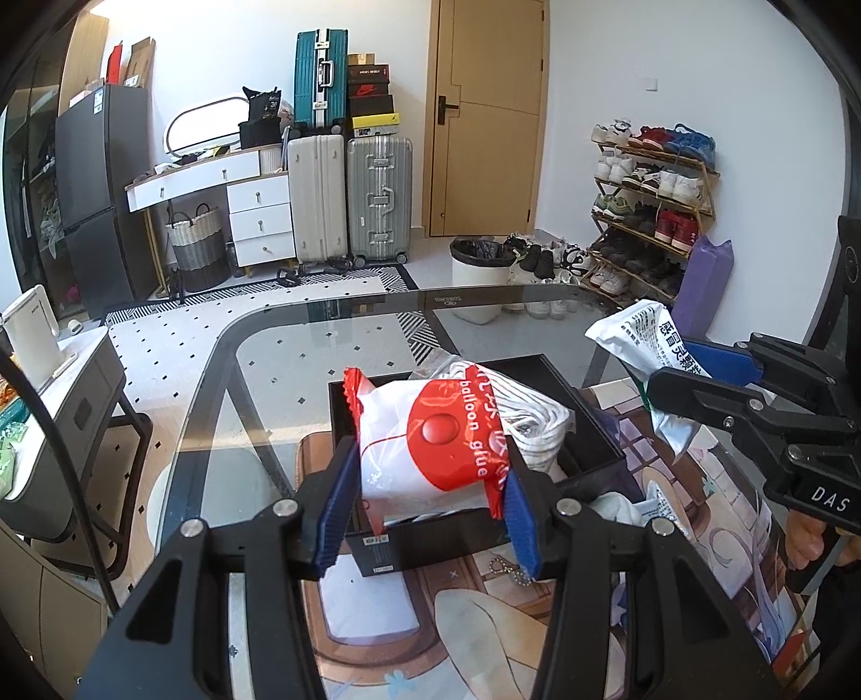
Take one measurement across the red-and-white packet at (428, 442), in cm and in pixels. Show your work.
Real size ≈ 4.8 cm
Opposite edges: (360, 451), (502, 433)
Size in pixels = √((502 − 360)² + (451 − 433)²) = 143 px
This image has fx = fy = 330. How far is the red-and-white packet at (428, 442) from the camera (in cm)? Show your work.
Distance = focal length × real size / size in pixels = 330 × 4.8 / 143 = 11.1 cm
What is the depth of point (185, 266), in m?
1.467
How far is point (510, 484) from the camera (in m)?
0.093
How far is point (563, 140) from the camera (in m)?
1.917
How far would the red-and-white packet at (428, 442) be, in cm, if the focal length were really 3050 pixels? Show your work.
Distance = focal length × real size / size in pixels = 3050 × 4.8 / 143 = 102.4 cm
